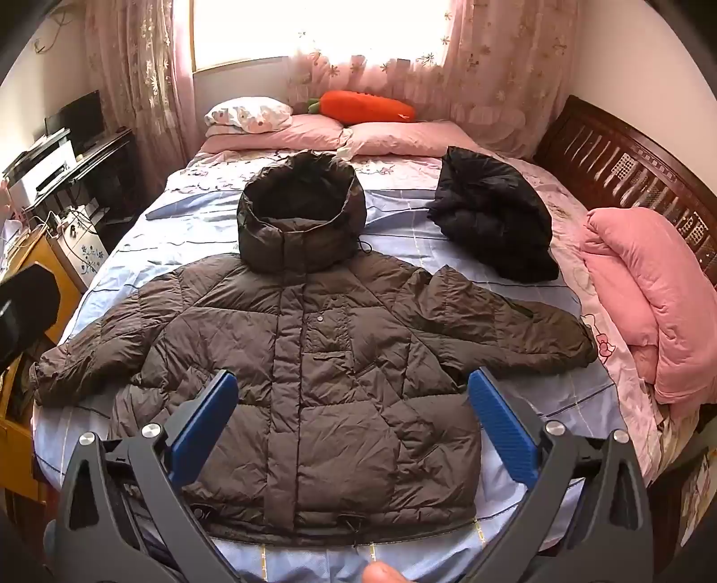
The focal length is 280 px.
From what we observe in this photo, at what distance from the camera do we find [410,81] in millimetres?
1347

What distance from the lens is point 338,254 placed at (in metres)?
0.698

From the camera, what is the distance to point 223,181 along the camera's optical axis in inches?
41.40

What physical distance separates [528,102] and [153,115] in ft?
8.521

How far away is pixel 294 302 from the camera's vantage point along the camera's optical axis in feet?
2.052

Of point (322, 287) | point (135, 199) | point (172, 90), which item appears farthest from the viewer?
point (135, 199)

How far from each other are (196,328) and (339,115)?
57.16 inches

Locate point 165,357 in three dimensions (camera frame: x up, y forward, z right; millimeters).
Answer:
(-138, 487, -416)

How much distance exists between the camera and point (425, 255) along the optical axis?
2.528 ft

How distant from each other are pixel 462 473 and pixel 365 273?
49.9 cm

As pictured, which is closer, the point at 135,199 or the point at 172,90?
the point at 172,90

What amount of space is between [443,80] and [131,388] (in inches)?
83.15

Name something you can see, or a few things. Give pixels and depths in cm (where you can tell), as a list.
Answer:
- pink quilt [645,292]
- wooden headboard [628,157]
- folded black jacket [493,224]: 68.8 cm
- carrot plush [368,108]: 136.4 cm

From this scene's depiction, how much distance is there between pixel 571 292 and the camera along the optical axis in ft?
2.231

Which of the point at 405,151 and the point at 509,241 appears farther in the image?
the point at 405,151

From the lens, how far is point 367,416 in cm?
46.7

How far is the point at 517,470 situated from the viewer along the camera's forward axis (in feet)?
0.215

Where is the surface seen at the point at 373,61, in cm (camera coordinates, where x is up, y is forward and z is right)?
(143.8, 125.4, 11.0)
